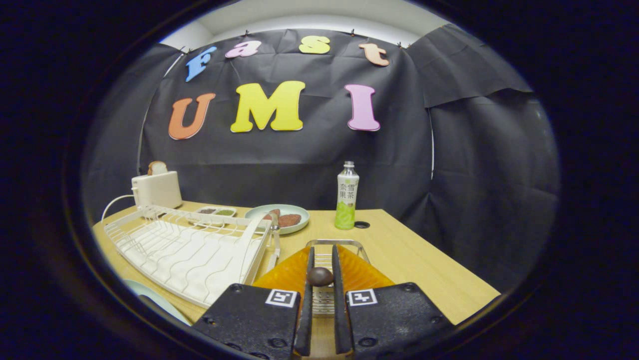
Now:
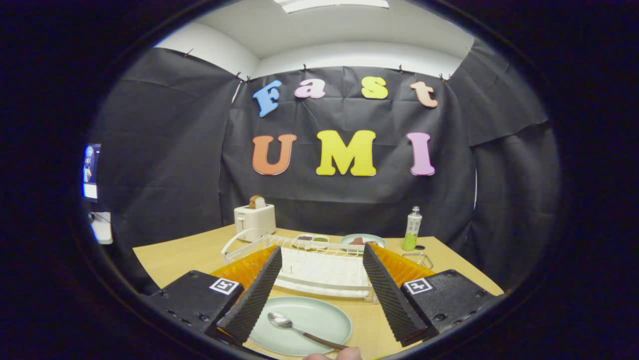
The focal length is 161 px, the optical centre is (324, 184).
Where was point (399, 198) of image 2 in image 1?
[333, 157]
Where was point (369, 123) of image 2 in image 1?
[299, 75]
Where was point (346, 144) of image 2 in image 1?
[268, 95]
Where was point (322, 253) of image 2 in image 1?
[213, 231]
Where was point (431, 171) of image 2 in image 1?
[375, 126]
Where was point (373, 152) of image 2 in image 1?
[300, 103]
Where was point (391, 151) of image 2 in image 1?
[323, 102]
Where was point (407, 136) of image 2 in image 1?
[345, 87]
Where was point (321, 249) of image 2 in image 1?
[214, 226]
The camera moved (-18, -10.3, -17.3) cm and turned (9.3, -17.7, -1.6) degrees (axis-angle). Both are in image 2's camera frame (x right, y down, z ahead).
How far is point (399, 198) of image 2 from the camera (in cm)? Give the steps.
Same point in image 1: (333, 157)
Lens distortion: too large to triangulate
Depth by eye ≈ 86.4 cm
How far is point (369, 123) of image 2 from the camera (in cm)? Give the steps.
Same point in image 1: (299, 75)
Lens distortion: too large to triangulate
Depth by eye ≈ 89.6 cm
